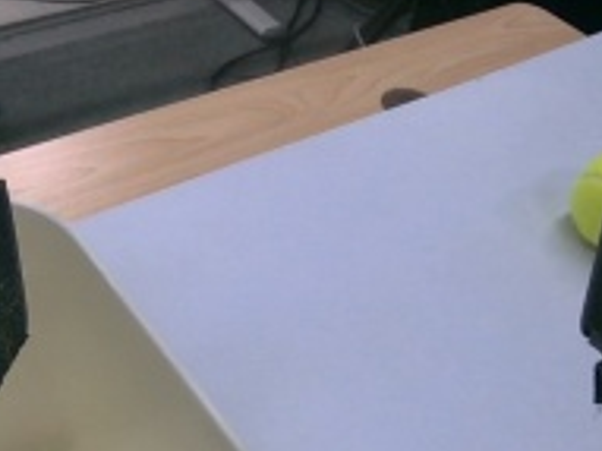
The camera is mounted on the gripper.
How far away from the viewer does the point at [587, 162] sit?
51.6 centimetres
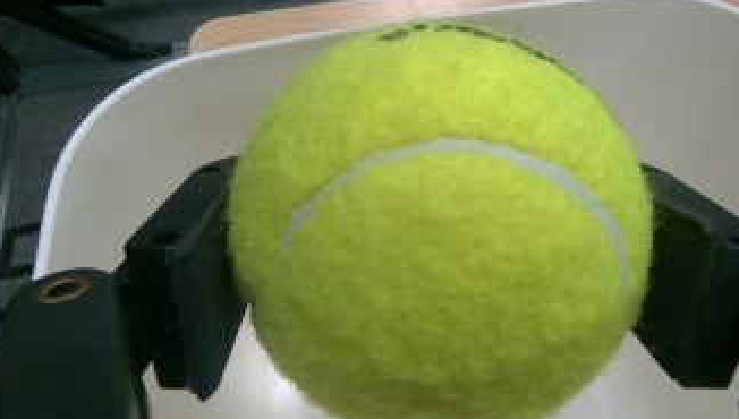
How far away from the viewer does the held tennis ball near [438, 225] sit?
6.5 centimetres
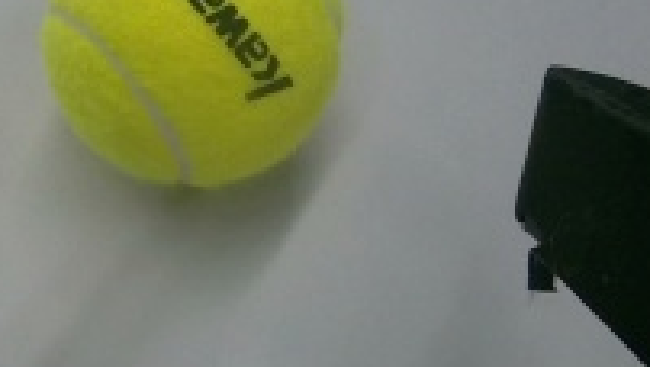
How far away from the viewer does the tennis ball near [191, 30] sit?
12.4 centimetres
